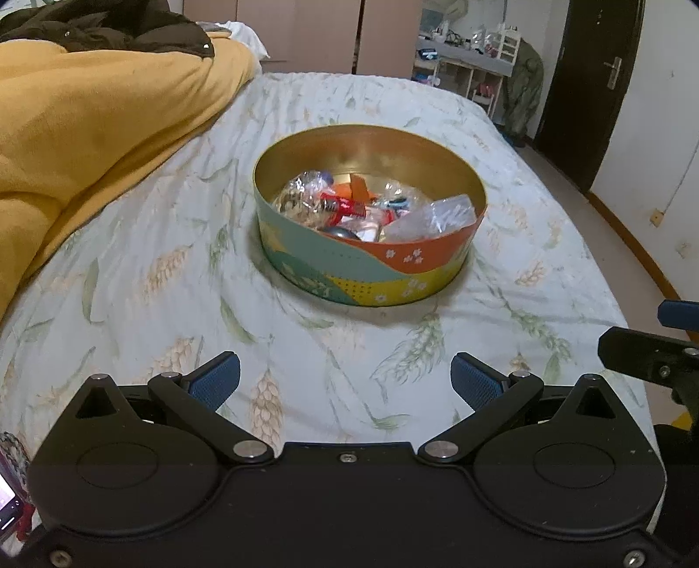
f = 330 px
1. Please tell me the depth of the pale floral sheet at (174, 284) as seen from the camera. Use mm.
It's about 304 millimetres away.
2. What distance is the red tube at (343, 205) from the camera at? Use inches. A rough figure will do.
I'd estimate 13 inches.
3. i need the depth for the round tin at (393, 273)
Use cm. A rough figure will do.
Roughly 29 centimetres.
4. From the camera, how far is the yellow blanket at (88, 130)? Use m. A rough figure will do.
Around 0.31 metres.
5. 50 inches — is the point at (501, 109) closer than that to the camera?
No
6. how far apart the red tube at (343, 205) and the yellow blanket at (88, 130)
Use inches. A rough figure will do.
About 15 inches.
